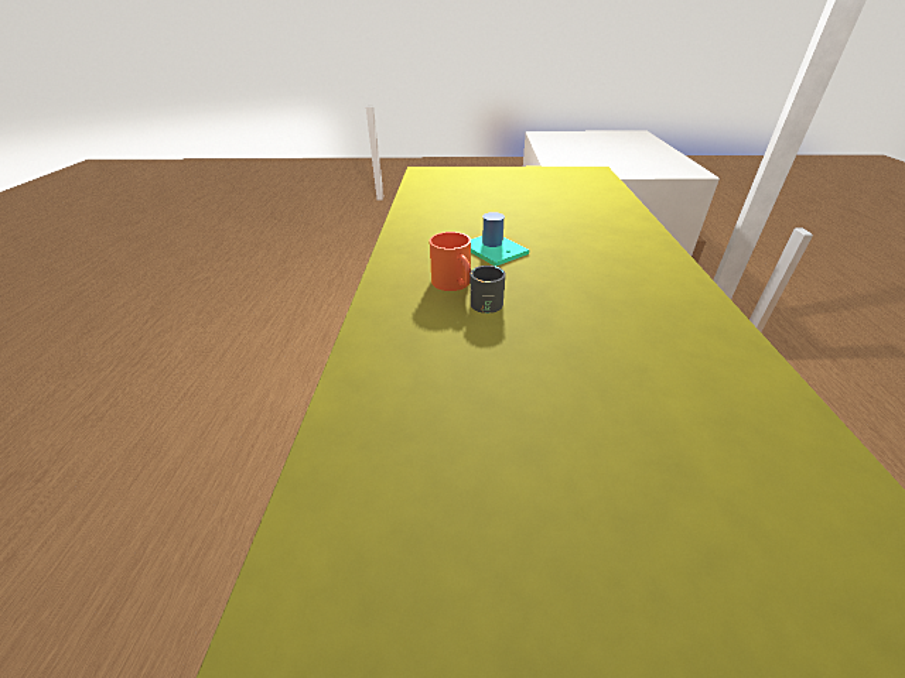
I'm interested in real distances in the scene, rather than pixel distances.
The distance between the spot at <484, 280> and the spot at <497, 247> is 0.17 m.
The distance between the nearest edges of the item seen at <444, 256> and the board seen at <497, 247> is 0.06 m.
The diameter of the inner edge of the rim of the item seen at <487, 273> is 0.05 m.
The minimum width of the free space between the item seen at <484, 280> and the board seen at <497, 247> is 0.10 m.
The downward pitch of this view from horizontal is 37°.
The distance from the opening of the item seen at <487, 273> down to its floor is 0.05 m.
